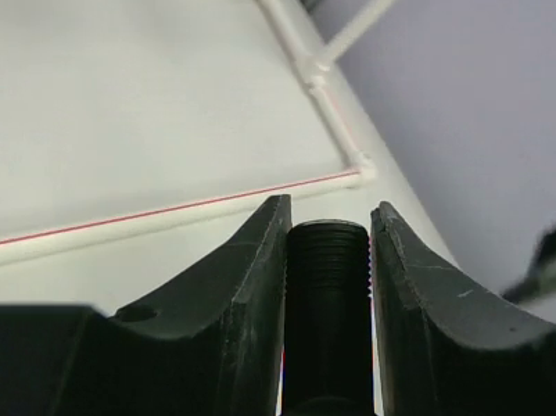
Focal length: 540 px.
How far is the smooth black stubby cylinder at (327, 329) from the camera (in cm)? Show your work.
True span ~ 3.9 cm
Edges: (327, 221), (327, 395)
Span in the image = 395 - 221 = 174 px
Depth = focal length * true span / span in the image = 540 * 3.9 / 174 = 12.1 cm
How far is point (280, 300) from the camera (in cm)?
11.9
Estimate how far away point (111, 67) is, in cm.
65.1
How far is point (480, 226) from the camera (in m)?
0.888
